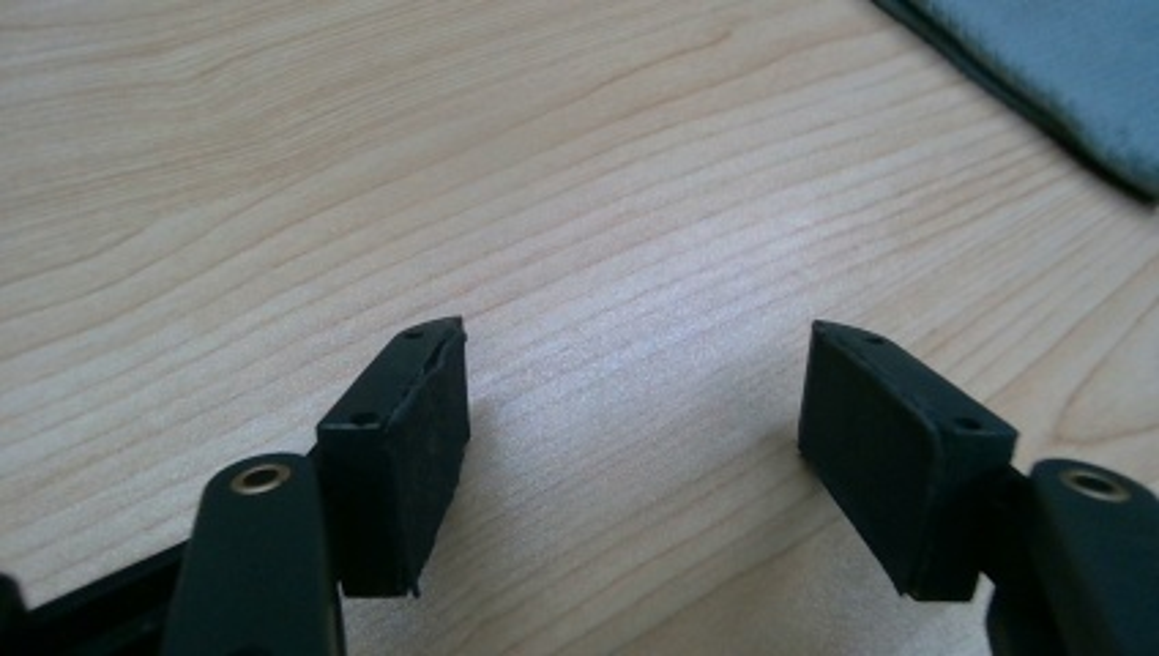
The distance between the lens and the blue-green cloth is 6.2 inches.
